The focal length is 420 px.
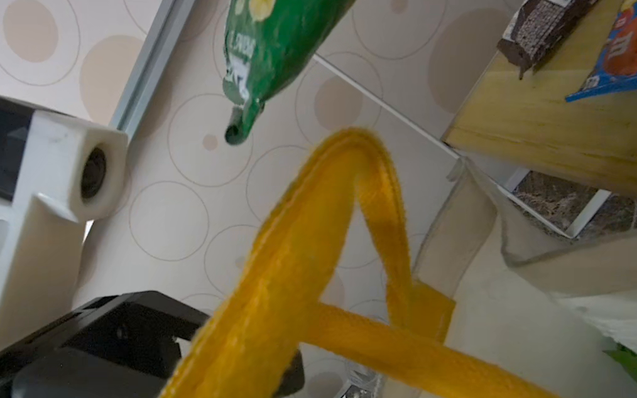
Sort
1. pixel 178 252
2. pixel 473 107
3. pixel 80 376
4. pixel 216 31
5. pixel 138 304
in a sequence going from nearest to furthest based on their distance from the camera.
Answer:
pixel 80 376, pixel 138 304, pixel 473 107, pixel 216 31, pixel 178 252

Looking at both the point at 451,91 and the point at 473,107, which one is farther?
the point at 451,91

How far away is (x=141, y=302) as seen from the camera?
6.63 inches

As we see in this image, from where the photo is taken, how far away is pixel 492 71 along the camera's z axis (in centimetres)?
38.9

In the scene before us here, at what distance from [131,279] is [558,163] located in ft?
1.565

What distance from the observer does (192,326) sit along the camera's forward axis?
168 mm

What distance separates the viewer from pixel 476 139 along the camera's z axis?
0.363 metres

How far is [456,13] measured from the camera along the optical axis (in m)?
0.539

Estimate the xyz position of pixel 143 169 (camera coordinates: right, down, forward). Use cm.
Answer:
(-21.7, -3.4, 49.8)

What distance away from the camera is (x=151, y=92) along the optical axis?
0.449 m

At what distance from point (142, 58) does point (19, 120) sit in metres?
0.345

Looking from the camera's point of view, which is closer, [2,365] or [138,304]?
[2,365]

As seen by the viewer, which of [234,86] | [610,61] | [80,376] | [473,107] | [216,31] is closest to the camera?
[80,376]

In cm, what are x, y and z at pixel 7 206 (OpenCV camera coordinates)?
(-10.4, 0.1, 12.5)

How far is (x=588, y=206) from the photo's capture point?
0.456 meters

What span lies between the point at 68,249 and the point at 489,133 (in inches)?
12.04

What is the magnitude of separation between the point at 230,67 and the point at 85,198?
6.7 cm

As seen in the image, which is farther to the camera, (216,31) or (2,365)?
(216,31)

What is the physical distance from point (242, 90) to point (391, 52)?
0.434 metres

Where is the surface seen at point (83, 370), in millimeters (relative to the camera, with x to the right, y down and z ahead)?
(-71, 49, 112)

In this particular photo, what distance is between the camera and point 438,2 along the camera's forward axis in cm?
53.1

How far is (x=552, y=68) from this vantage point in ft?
1.092

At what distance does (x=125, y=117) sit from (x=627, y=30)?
16.25 inches
